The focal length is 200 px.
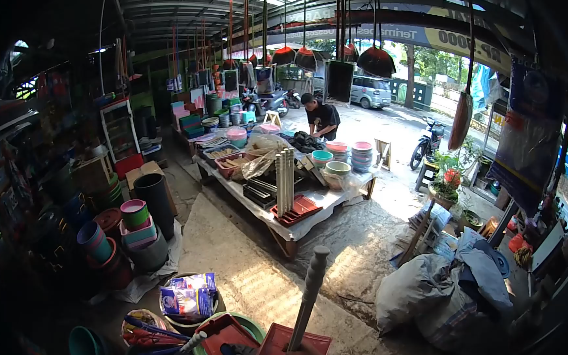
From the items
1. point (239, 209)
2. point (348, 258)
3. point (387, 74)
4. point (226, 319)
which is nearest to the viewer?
point (226, 319)

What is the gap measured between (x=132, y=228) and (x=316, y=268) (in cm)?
151.0

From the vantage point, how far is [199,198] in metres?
2.399

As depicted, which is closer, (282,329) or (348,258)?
(282,329)

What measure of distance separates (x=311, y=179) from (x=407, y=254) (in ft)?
3.868

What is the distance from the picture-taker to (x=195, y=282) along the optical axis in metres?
0.975

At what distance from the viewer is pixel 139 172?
1.917 meters

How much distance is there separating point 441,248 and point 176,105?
470.6cm

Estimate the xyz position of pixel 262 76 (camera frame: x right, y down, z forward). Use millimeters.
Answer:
(-196, -910, 1653)

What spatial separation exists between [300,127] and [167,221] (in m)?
2.430

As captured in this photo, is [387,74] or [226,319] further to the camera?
[387,74]

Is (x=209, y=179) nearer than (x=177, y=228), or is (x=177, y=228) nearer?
(x=177, y=228)

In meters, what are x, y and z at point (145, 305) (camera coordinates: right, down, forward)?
(-1.040, 0.937, 1.001)

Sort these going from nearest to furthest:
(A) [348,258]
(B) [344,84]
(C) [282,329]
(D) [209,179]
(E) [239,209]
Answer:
(C) [282,329] → (B) [344,84] → (A) [348,258] → (E) [239,209] → (D) [209,179]

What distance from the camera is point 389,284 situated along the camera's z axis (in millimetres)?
1088

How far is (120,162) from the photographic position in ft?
7.757

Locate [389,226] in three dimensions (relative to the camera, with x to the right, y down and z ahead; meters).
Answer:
(1.170, 0.530, 1.976)

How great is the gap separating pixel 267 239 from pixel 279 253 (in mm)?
204

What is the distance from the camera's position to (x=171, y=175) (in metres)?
2.774

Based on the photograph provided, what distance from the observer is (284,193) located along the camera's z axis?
4.696ft

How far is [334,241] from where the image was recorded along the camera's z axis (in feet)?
5.901

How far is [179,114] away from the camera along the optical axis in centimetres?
337.4

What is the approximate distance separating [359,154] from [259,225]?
132.1 centimetres
